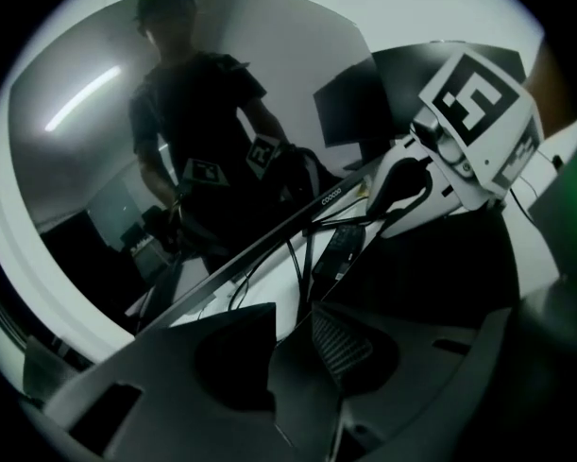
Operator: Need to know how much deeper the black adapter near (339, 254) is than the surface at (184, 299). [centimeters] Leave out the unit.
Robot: 9.6
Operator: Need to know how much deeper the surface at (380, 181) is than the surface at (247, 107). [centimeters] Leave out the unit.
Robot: 4.1
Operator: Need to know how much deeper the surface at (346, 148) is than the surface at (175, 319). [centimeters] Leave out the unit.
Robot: 8.1
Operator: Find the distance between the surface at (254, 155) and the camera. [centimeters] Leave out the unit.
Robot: 12.9
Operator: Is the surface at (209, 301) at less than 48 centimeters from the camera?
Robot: yes
